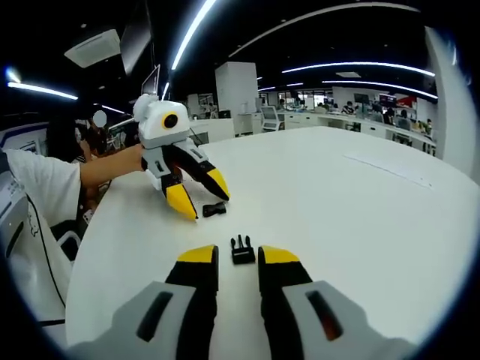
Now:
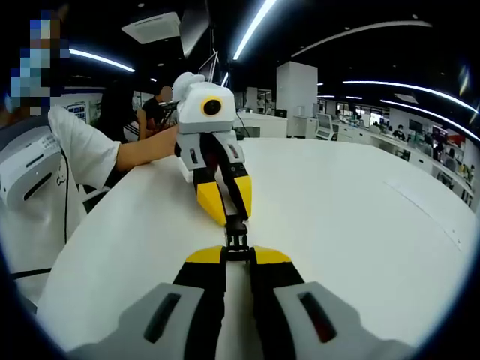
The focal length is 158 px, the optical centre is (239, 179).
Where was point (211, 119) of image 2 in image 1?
[171, 132]
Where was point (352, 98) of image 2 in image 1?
[293, 85]
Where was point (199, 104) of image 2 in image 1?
[159, 121]
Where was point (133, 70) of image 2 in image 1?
[76, 97]
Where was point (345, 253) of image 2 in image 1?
[328, 221]
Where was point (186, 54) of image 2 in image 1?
[128, 72]
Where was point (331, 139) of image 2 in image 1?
[279, 128]
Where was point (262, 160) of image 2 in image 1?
[222, 162]
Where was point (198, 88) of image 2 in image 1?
[157, 107]
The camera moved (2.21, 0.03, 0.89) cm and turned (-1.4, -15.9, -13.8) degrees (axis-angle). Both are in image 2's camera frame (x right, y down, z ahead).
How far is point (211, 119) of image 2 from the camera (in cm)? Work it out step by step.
Same point in image 1: (171, 132)
Lens distortion: too large to triangulate
Estimated depth ≈ 19.6 cm
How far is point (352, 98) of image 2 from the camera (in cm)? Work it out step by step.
Same point in image 1: (293, 85)
Lens distortion: too large to triangulate
Estimated depth ≈ 406.8 cm
